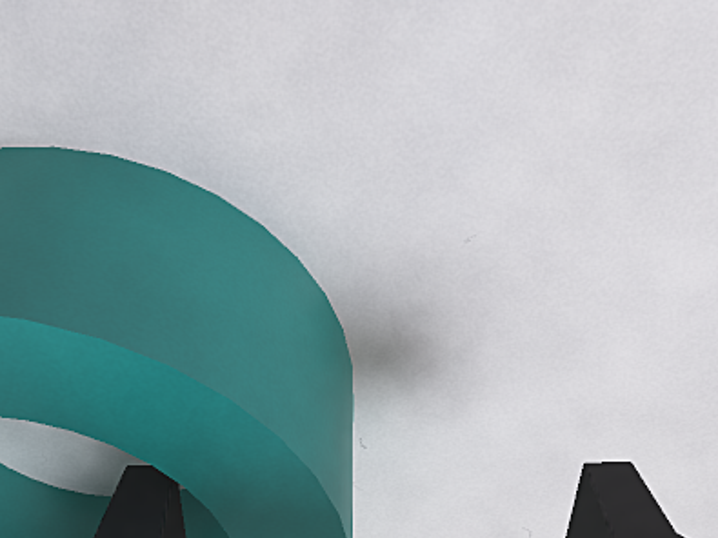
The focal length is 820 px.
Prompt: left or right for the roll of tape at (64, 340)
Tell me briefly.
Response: In this image, the roll of tape at (64, 340) sits on the gripper's left.

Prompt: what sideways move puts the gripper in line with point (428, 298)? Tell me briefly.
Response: Measured sideways from the fingers, the position of point (428, 298) is 1.2 cm to the right.

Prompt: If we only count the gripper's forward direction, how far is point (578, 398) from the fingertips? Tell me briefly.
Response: The axial distance from the jaws to point (578, 398) is 3.9 cm.

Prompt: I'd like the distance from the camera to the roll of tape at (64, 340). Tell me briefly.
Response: The distance from the camera to the roll of tape at (64, 340) is 11.1 cm.

